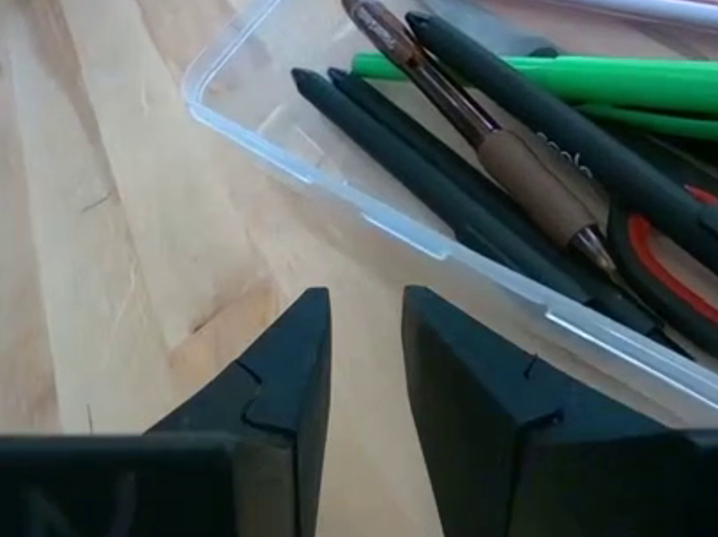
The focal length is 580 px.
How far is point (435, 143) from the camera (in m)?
0.167
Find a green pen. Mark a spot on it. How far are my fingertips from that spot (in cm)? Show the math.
Where the fingertips would meet: at (379, 322), depth ≈ 10.9 cm
Green pen: at (609, 82), depth ≈ 13.4 cm
Forward = object depth − fingertip depth = 13.4 − 10.9 = 2.5 cm
Right of the fingertips ≈ 5.6 cm
Down from the fingertips ≈ -5.2 cm
Straight-line distance = √(forward² + right² + down²) = √(2.5² + 5.6² + (-5.2)²) = 8.0 cm
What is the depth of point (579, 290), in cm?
12.6
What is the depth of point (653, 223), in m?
0.125
